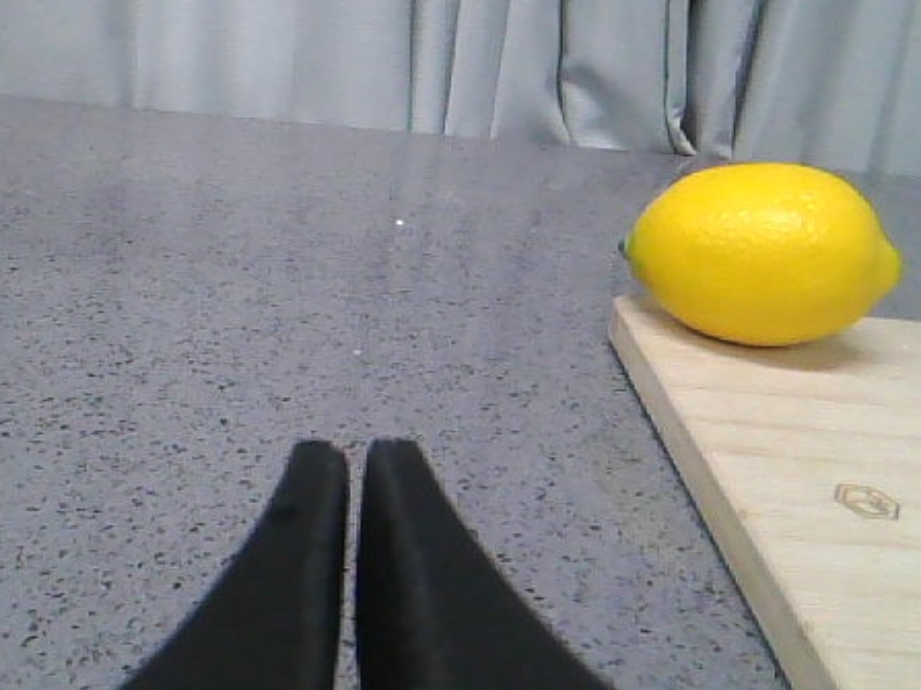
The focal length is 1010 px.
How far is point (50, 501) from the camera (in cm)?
27.7
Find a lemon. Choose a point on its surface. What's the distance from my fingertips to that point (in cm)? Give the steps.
Where the fingertips would meet: at (354, 512), depth ≈ 11.6 cm
Lemon: at (761, 254), depth ≈ 33.9 cm
Ahead = object depth - fingertip depth = 33.9 - 11.6 = 22.3 cm
Right of the fingertips ≈ 13.4 cm
Down from the fingertips ≈ -2.3 cm
Distance = √(ahead² + right² + down²) = √(22.3² + 13.4² + (-2.3)²) = 26.1 cm
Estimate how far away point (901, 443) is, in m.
0.313
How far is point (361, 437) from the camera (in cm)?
32.2
